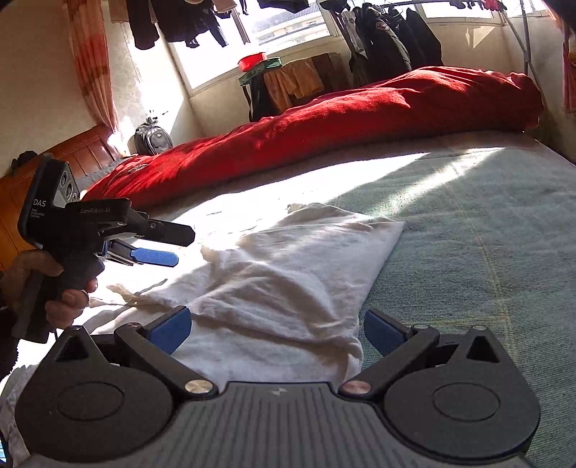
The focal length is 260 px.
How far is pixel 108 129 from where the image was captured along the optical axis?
4.797 feet

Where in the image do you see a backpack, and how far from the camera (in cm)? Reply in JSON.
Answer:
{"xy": [152, 138], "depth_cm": 176.3}

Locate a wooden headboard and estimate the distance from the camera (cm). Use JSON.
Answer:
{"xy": [72, 154], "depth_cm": 121.9}

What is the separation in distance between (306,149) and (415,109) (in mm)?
266

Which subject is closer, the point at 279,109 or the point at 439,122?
the point at 439,122

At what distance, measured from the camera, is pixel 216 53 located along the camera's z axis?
80.01 inches

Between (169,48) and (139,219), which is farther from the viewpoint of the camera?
(169,48)

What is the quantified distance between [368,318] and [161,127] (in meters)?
2.449

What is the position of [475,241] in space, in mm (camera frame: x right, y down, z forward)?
(186, -6, 205)

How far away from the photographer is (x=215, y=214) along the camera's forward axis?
0.518 meters

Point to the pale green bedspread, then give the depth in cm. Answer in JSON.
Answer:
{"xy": [468, 230], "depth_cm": 21.9}

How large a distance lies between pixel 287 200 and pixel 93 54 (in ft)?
6.200

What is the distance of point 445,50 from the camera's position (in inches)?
55.78

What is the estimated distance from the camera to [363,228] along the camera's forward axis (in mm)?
272

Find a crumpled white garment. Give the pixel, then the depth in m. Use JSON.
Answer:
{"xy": [274, 273], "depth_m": 0.239}

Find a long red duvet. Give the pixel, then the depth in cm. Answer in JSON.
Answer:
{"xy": [324, 121], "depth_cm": 54.7}

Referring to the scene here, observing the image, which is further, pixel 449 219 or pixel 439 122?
pixel 439 122

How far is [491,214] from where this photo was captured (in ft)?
0.733

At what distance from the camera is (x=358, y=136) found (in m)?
0.530

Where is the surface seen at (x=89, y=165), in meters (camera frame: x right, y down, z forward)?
(-1.182, -0.514, 1.315)

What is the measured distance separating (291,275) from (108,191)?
1130 millimetres

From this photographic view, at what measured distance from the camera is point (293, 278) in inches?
8.84
